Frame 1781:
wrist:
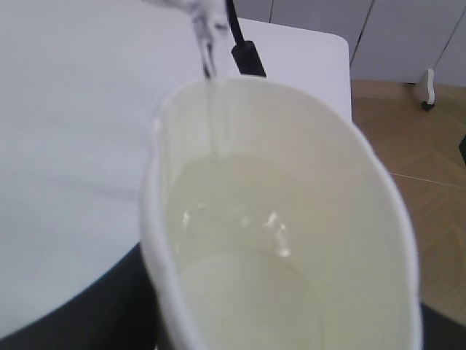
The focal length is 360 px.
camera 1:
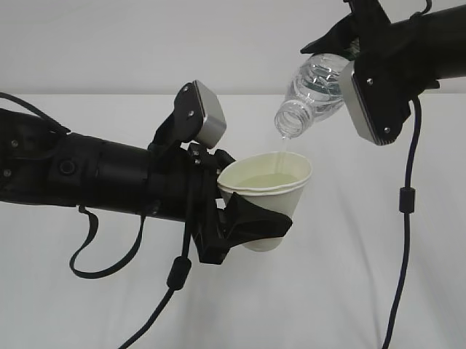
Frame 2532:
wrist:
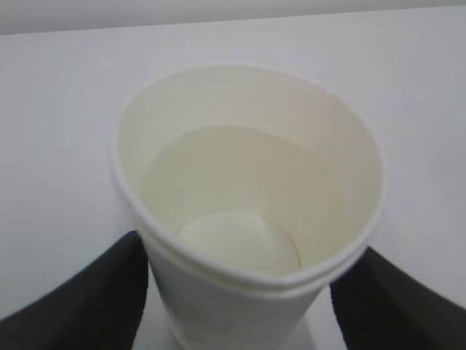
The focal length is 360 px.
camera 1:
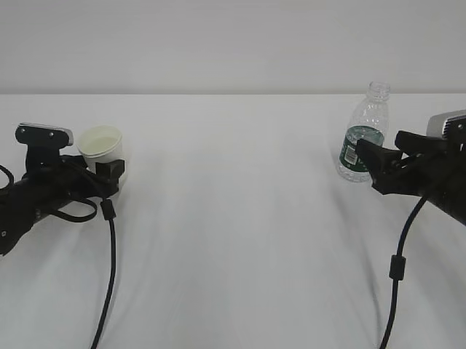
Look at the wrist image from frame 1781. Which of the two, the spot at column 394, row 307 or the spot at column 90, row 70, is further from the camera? The spot at column 90, row 70.
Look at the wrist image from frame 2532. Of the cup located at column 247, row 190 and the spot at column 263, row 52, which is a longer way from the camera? The spot at column 263, row 52.
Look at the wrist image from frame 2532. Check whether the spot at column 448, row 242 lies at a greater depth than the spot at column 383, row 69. No.
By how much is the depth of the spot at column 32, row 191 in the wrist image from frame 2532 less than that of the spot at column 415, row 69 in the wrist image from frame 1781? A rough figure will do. 1.7 m.
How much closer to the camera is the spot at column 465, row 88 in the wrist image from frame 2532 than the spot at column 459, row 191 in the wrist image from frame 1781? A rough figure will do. 1.2 m.
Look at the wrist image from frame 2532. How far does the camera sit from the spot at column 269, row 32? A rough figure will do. 0.3 m.
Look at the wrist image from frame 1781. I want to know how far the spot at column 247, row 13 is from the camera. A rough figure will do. 1.6 m.
